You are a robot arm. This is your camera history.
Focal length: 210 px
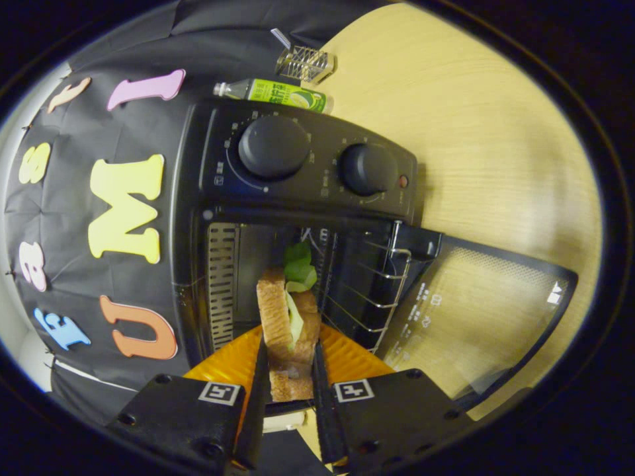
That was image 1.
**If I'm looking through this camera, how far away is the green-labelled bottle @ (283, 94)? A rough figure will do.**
273 mm

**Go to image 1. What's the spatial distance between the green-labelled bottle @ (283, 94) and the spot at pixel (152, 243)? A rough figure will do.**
567 mm

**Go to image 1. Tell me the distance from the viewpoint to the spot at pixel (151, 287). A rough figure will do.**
487 mm

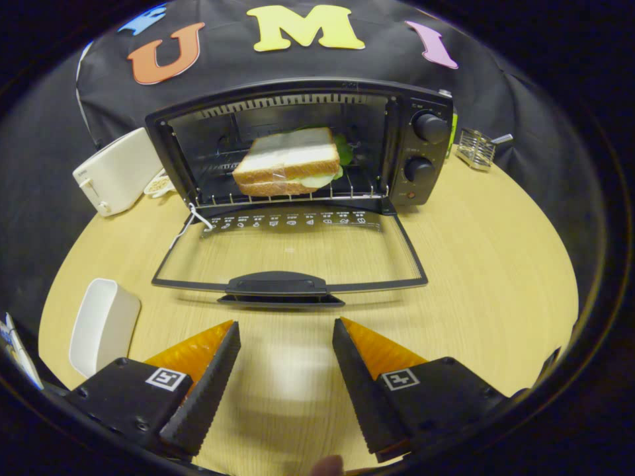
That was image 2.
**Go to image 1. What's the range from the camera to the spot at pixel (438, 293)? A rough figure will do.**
162 mm

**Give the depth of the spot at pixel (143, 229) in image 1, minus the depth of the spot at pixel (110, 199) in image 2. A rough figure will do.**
205 mm

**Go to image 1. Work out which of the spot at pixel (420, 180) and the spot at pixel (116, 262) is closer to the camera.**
The spot at pixel (420, 180)

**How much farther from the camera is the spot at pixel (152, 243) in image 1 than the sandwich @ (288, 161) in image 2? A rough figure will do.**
284 mm

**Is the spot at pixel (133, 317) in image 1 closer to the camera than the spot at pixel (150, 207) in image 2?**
Nope

